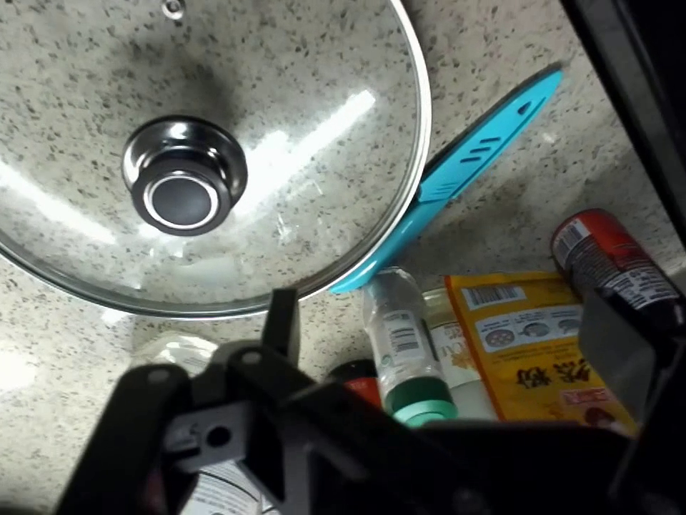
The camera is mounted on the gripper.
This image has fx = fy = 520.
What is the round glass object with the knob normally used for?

It is normally used to cover a pot or pan while cooking.

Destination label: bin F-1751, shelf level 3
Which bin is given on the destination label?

The label gives bin F-1751.

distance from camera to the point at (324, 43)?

~26.6 cm

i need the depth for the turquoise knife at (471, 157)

~31.8 cm

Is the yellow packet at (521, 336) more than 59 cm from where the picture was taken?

nope

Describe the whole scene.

A clear glass lid with a dark knob lies on a speckled countertop, with a turquoise utensil beside it. Several bottles and containers and a yellow packet are grouped near the lower right. Black gripper parts cover much of the bottom of the view.

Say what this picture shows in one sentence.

It shows a speckled kitchen counter holding a glass lid, a turquoise utensil and some food containers, seen past a black gripper.

